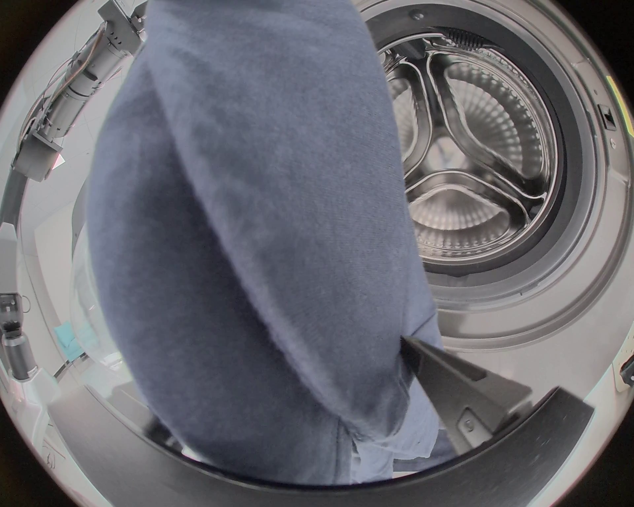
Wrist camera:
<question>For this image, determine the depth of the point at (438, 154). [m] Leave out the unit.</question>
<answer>0.299</answer>
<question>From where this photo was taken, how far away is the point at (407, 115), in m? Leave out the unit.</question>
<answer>0.297</answer>
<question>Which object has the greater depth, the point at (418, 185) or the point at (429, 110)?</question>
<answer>point at (418, 185)</answer>
